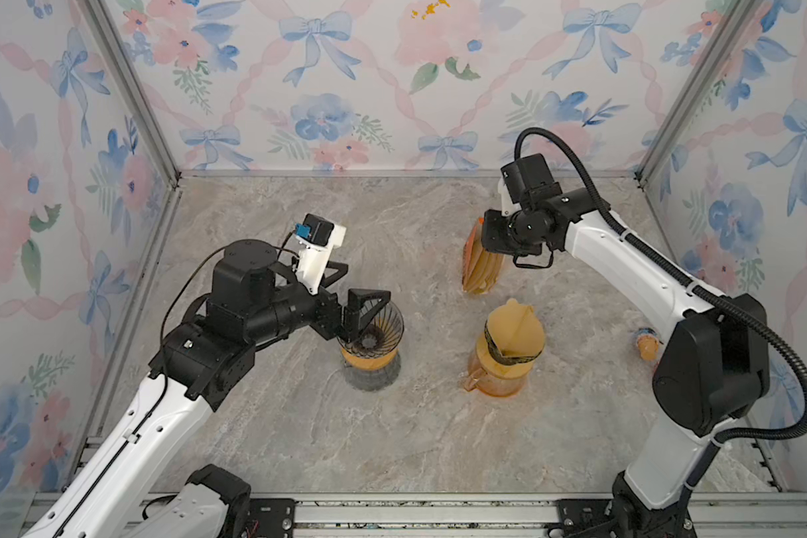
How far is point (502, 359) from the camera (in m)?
0.832
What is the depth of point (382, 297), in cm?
64.8
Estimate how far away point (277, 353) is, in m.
0.939
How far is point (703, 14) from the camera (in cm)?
97.4
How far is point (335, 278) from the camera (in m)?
0.720
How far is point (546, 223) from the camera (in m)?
0.650
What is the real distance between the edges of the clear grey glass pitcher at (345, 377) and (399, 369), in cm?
9.6
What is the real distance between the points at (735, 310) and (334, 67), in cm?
84.7
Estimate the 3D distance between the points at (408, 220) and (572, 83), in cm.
47.4
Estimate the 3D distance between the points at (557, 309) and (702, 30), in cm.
63.5
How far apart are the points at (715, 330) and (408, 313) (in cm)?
59.3
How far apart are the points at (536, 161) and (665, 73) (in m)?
0.575
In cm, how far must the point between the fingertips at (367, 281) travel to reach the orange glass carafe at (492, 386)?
36.4
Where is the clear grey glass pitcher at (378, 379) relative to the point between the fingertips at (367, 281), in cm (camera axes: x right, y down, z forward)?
1.6, 18.8, 16.5
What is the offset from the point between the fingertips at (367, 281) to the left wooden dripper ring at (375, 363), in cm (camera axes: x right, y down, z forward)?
1.1, 14.8, 11.8
